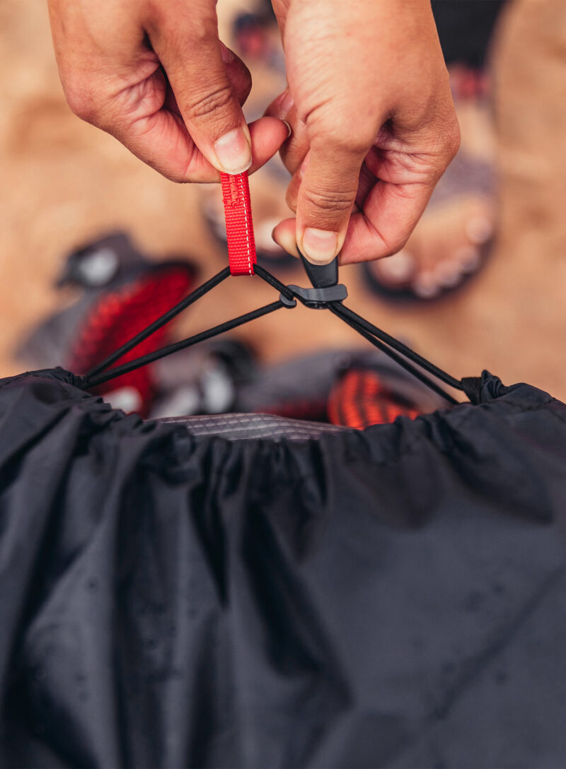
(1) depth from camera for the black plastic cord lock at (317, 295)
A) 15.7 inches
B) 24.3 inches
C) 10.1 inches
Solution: C)
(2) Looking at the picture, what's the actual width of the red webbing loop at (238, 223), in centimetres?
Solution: 1.0 centimetres.
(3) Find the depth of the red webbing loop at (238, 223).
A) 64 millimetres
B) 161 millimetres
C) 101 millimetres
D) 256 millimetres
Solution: D)
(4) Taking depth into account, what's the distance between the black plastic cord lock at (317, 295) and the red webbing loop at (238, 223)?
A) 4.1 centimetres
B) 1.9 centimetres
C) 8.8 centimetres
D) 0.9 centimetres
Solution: A)
